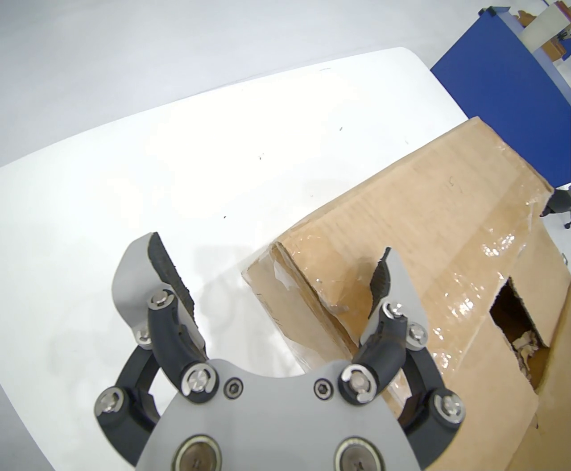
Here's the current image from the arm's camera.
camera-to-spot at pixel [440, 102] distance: 52.4 centimetres.
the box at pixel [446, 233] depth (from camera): 15.0 centimetres.
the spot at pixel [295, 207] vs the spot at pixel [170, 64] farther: The spot at pixel [170, 64].
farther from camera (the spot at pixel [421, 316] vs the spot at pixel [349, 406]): The spot at pixel [421, 316].
